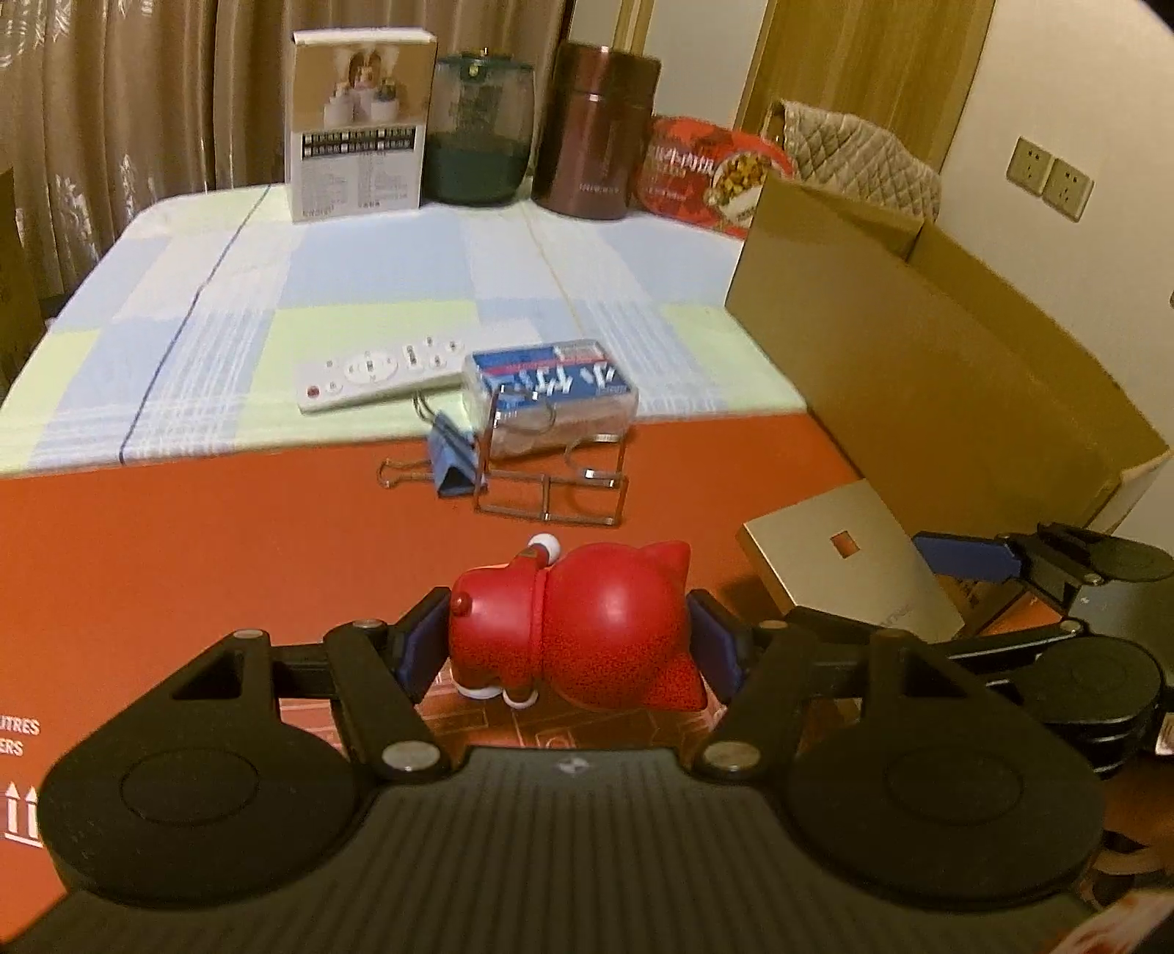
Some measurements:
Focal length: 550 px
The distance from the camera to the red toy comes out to 12 cm.
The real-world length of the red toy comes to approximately 6 cm.
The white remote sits 30 cm from the camera.
